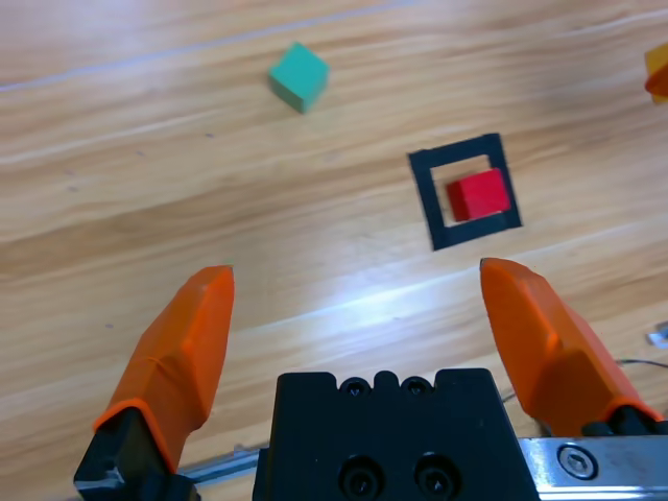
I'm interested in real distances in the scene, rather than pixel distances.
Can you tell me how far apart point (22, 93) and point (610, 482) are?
19.90 inches

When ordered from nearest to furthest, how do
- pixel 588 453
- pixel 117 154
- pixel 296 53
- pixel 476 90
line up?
pixel 588 453
pixel 296 53
pixel 117 154
pixel 476 90

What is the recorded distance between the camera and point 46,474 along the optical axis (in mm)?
382

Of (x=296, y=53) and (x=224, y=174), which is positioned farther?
(x=224, y=174)

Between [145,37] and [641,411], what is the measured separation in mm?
469

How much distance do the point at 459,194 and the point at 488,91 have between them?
0.125 m

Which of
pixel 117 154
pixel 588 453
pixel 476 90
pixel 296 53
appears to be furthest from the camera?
pixel 476 90

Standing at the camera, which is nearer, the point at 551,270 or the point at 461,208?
the point at 461,208

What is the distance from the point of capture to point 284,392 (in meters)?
0.078

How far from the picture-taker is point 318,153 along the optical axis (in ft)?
1.349

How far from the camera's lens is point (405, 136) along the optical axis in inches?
16.51

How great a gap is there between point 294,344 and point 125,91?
29.7 centimetres

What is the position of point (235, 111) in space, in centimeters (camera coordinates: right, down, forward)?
(-9.6, -14.1, 40.4)

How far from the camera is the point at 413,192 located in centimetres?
41.9

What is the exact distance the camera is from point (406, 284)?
0.417 meters

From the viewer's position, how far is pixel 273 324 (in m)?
0.404

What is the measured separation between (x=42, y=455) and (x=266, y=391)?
21.6 centimetres

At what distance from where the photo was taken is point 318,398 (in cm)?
7.7

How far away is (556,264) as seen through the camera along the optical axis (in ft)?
1.415

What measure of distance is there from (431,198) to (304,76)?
0.172 meters

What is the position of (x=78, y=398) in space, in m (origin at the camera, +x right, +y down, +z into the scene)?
(-0.241, 0.137, 0.386)

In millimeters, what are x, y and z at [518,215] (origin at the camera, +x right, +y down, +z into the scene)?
(194, -40, 428)
